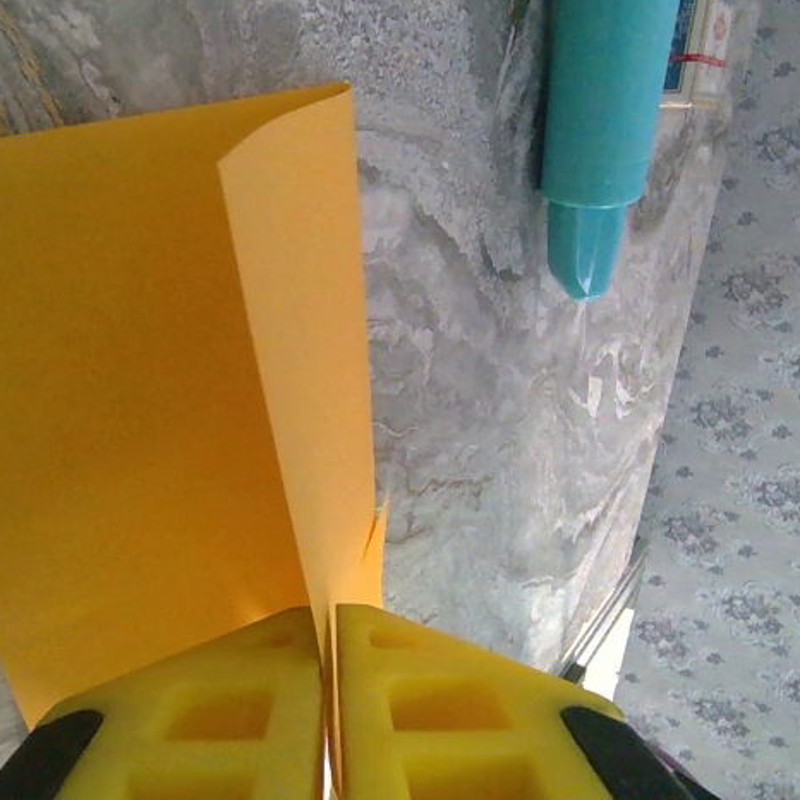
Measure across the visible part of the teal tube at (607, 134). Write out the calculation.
Actual span ≈ 3.2 cm
Endpoints: (546, 125), (654, 141)
Span in the image = sqrt((654 - 546)^2 + (141 - 125)^2) = 109 px
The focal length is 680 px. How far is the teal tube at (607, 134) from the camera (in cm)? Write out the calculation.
Depth = focal length * actual span / span in the image = 680 * 3.2 / 109 = 20.0 cm
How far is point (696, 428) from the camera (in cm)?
61.2
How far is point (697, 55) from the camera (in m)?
0.283
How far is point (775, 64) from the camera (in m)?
0.519
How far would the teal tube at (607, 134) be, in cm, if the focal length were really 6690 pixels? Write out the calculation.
Depth = focal length * actual span / span in the image = 6690 * 3.2 / 109 = 196.4 cm
